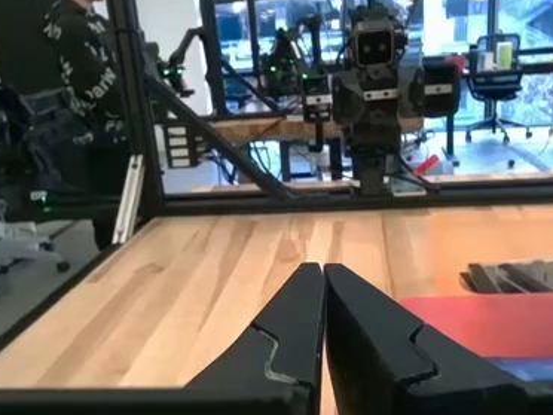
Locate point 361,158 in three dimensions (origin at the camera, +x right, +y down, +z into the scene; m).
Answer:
(0.132, -0.075, 0.745)

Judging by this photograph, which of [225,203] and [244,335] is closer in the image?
[244,335]

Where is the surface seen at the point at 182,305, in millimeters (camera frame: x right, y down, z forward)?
(-100, 104, 517)

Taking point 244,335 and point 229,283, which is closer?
point 244,335

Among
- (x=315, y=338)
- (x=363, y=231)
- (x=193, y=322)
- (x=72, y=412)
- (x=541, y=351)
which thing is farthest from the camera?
(x=363, y=231)

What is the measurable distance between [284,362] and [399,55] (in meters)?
0.571

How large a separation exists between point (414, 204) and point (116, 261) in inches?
17.49

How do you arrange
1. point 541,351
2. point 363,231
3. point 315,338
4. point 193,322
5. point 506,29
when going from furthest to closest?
1. point 506,29
2. point 363,231
3. point 193,322
4. point 541,351
5. point 315,338

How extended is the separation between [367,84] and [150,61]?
0.365 metres

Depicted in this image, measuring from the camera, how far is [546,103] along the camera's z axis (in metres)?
4.166

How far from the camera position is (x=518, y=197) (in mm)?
725

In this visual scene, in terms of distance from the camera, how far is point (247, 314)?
0.483m

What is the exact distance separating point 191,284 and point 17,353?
18.7cm

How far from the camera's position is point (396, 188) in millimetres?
777

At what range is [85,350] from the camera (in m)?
0.450

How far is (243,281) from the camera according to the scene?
1.819 ft

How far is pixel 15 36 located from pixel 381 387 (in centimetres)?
318.4

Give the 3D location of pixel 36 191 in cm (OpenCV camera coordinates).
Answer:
(-42.9, -2.9, 87.2)

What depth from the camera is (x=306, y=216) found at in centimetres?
75.4

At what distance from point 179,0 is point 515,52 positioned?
9.309 feet

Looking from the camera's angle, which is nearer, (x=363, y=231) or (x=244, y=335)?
(x=244, y=335)

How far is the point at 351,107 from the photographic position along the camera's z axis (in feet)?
1.883

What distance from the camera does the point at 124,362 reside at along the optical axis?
16.73 inches
